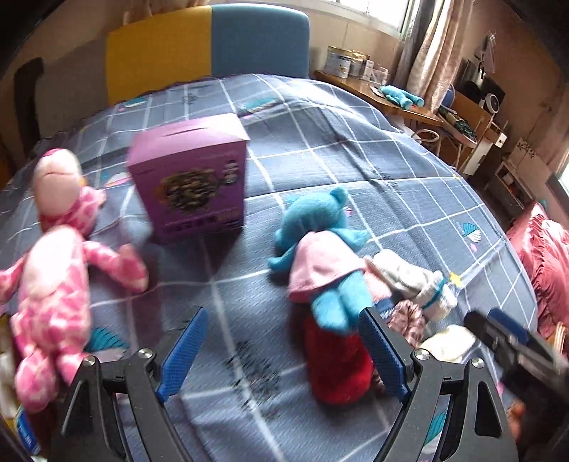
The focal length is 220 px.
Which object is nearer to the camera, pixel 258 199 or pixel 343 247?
pixel 343 247

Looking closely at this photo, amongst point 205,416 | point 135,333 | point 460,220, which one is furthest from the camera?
point 460,220

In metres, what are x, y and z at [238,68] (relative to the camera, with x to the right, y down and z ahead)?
(-0.151, -0.613, 0.549)

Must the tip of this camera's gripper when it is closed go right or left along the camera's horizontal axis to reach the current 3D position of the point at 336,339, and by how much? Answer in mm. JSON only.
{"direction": "right", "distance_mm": 42}

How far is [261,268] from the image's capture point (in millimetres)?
226

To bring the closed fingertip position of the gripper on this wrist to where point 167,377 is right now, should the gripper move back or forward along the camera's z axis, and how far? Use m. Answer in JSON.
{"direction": "back", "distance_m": 0.070}

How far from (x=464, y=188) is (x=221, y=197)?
1.914ft

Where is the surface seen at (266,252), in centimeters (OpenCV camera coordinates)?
(-1.7, 0.5, 23.8)

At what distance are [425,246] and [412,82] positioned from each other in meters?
1.416

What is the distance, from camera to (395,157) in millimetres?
384

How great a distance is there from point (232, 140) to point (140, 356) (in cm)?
15.6

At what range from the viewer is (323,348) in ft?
0.525

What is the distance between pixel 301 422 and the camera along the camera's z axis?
0.143m

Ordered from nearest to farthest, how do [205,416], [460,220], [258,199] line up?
[205,416] < [258,199] < [460,220]

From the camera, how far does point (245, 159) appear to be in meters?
0.172

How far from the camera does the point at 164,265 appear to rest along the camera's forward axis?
19.8cm

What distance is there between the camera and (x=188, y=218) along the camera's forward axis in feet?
0.657

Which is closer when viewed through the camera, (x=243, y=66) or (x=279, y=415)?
(x=279, y=415)

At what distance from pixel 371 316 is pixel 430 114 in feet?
3.958

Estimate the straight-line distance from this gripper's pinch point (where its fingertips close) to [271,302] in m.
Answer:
0.076

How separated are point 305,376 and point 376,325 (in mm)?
111

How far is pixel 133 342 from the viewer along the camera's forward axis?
15.8cm

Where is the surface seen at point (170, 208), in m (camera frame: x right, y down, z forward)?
(-0.103, -0.036, 0.179)

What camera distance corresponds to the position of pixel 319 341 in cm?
16.4

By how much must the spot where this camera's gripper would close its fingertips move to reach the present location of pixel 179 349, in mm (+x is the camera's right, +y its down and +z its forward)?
(-42, 7, -55)

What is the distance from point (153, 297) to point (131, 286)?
0.026m

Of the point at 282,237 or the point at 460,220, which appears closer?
the point at 282,237
